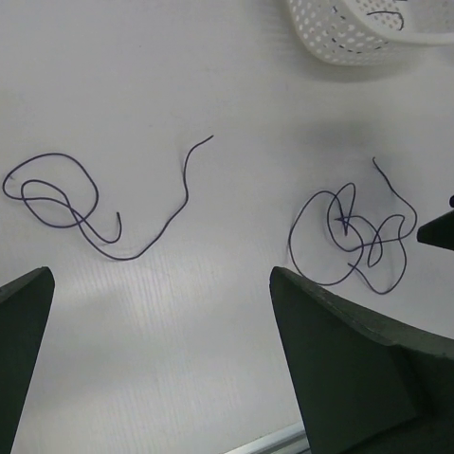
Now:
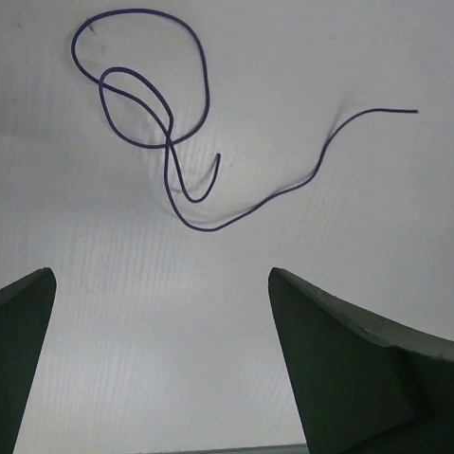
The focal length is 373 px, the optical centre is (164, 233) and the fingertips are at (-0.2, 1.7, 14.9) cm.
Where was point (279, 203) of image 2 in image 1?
[174, 224]
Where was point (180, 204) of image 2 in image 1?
[106, 249]
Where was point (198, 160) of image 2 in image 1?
[106, 222]
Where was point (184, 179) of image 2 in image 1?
[101, 235]
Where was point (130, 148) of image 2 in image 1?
[60, 230]
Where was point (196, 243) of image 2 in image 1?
[130, 268]
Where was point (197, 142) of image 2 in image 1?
[100, 212]
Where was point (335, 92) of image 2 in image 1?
[169, 147]
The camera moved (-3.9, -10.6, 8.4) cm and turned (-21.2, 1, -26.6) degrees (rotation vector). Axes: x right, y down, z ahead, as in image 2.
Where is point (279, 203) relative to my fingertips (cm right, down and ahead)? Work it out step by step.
Same point in image 1: (174, 224)
Lens distortion: small
Corrected for the turn = (174, 224) rotated by (21.2, -1, 26.6) degrees = (205, 88)
Disparity in y = 88 − 203 = -115 px
Pixels from centre = 88 − 233 = -145 px
Depth = (focal length × move down − pixels from centre × move ahead) / disparity = (373 × (-10.6) − (-145) × 8.4) / (-115) = (-3953.8 − (-1218)) / (-115) = -2735.8 / (-115) = 23.8 cm
Right of the camera = (x − centre x) × depth / focal length = (279 − 164) × 23.8 / 373 = 7.3 cm
Down from the camera = (y − centre y) × depth / focal length = (203 − 233) × 23.8 / 373 = -1.9 cm
Offset = (right, down, depth) − fingertips = (7.3, -1.9, 23.8) − (-0.2, 1.7, 14.9) = (7.5, -3.6, 8.9) cm
Between the fingers? no
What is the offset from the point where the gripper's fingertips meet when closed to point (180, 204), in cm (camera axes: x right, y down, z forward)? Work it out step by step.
Same point in image 1: (106, 249)
Lens distortion: small
Corrected for the turn = (106, 249) rotated by (21.2, -1, 26.6) degrees = (128, 79)
Disparity in y = 79 − 204 = -125 px
Pixels from centre = 79 − 233 = -154 px
Depth = (focal length × move down − pixels from centre × move ahead) / disparity = (373 × (-10.6) − (-154) × 8.4) / (-125) = (-3953.8 − (-1293.6)) / (-125) = -2660.2 / (-125) = 21.3 cm
Right of the camera = (x − centre x) × depth / focal length = (180 − 164) × 21.3 / 373 = 0.9 cm
Down from the camera = (y − centre y) × depth / focal length = (204 − 233) × 21.3 / 373 = -1.7 cm
Offset = (right, down, depth) − fingertips = (0.9, -1.7, 21.3) − (-0.2, 1.7, 14.9) = (1.1, -3.4, 6.4) cm
Between the fingers? no
